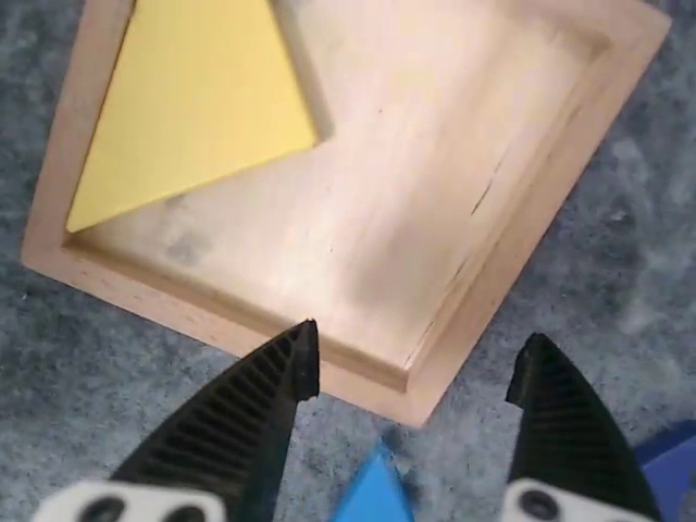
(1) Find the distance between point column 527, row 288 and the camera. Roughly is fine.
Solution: 14 centimetres
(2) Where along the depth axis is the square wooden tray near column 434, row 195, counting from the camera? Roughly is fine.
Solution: 13 centimetres
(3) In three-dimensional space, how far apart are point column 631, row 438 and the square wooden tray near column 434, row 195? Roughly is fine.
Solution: 10 centimetres
